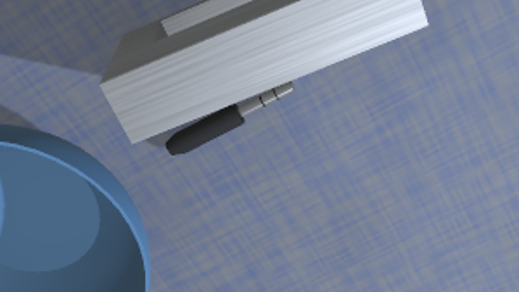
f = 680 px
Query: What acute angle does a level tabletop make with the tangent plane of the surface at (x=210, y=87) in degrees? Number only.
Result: 0
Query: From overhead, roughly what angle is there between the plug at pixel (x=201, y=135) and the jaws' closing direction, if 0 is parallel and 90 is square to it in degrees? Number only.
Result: 30
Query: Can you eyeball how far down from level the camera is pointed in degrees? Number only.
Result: 65
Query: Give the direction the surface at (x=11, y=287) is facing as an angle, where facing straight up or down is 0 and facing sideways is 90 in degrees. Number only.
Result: 40
